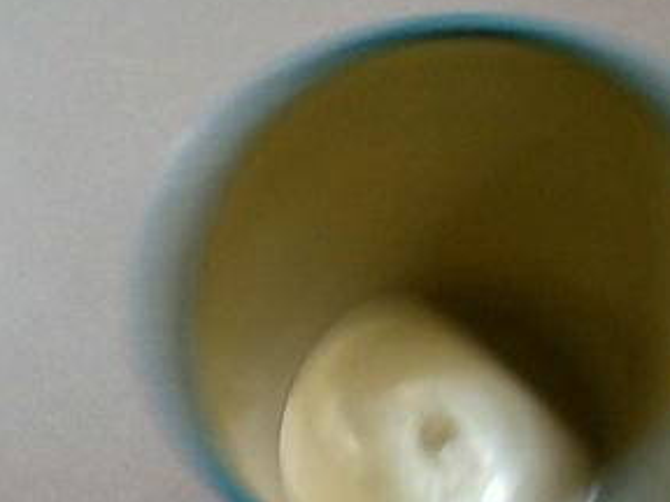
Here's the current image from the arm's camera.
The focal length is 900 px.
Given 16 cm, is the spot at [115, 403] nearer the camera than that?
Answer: nope
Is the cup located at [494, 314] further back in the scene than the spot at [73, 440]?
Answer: nope
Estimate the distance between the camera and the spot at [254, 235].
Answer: 15.8 cm
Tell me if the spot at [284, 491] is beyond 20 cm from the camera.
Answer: nope
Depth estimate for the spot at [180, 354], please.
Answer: 15.5 cm
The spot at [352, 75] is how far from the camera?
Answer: 14.6 cm
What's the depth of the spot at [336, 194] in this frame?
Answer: 16.0 cm
